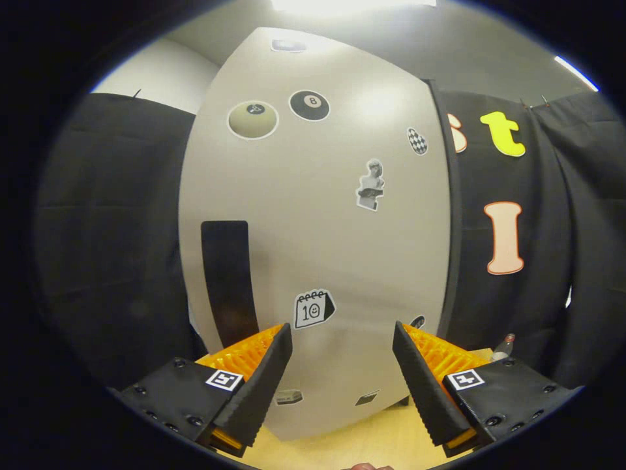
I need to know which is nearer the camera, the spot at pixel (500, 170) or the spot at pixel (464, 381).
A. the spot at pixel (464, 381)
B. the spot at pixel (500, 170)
A
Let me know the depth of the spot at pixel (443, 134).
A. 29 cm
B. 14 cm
A
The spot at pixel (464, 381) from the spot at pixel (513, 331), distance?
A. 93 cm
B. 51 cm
A
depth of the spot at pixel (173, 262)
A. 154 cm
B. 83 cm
B
